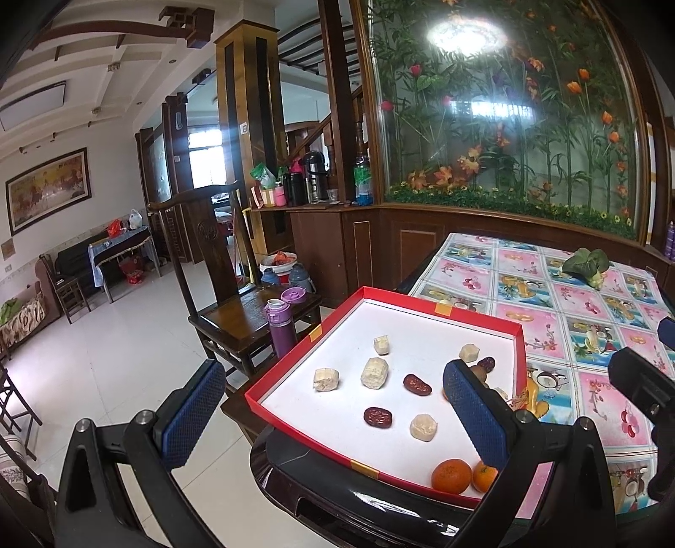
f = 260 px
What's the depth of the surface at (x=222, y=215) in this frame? About 332.5 cm.
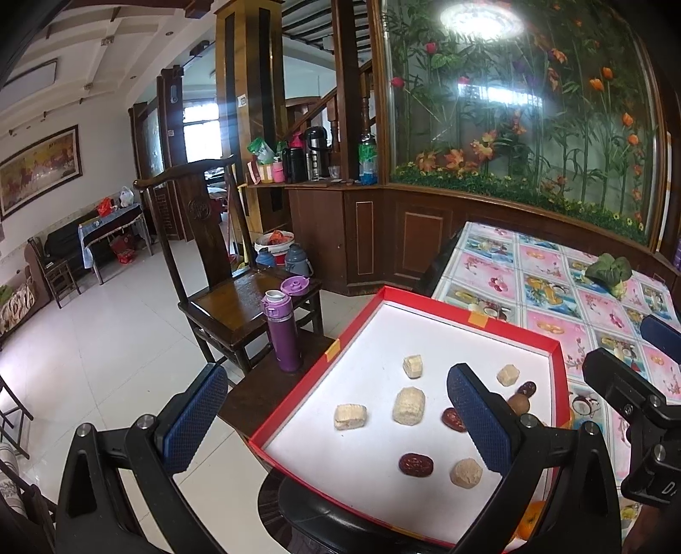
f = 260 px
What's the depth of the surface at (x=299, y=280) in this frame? About 59.7 cm.
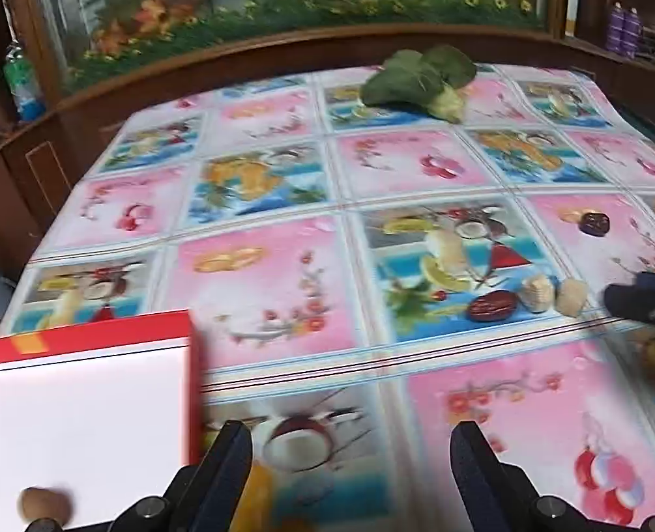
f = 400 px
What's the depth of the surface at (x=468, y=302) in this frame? About 23.5 cm.
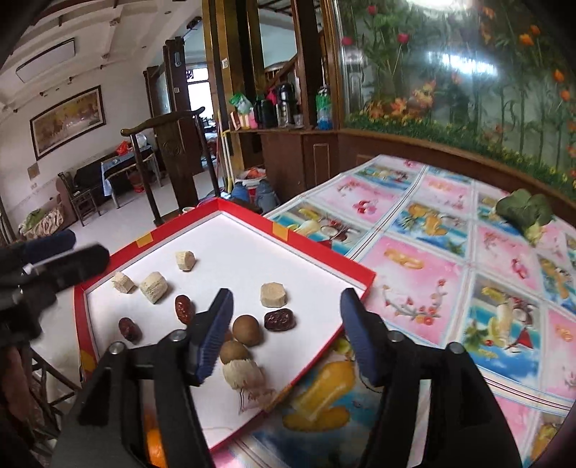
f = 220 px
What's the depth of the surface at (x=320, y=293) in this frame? About 21.0 cm.
